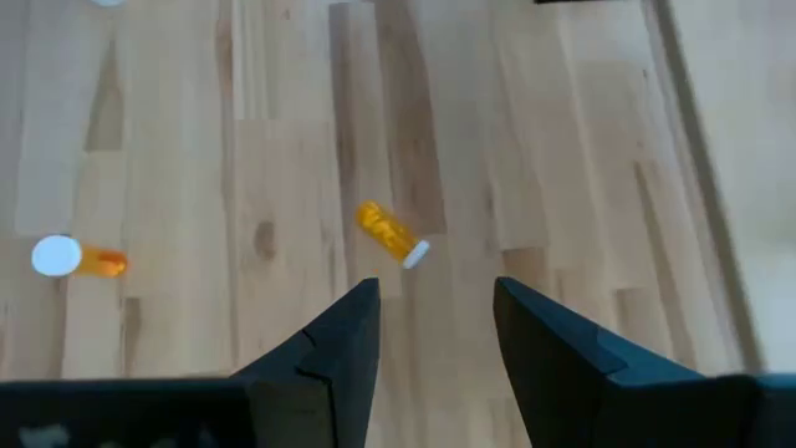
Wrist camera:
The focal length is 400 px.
### From the gripper's fingertips, what is the position of the orange medicine bottle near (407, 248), in cm? Axes: x right, y down, z forward.
(-0.9, 0.2, 22.6)

